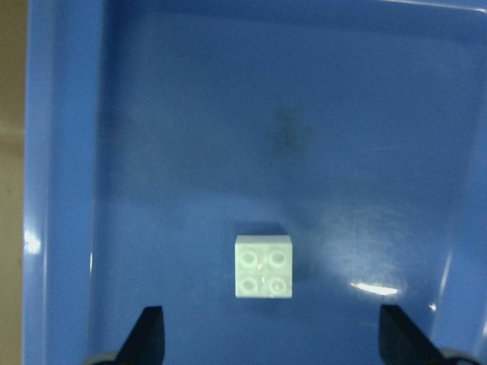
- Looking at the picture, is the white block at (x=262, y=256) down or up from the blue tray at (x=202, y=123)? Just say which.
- Down
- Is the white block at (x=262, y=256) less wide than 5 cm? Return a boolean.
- True
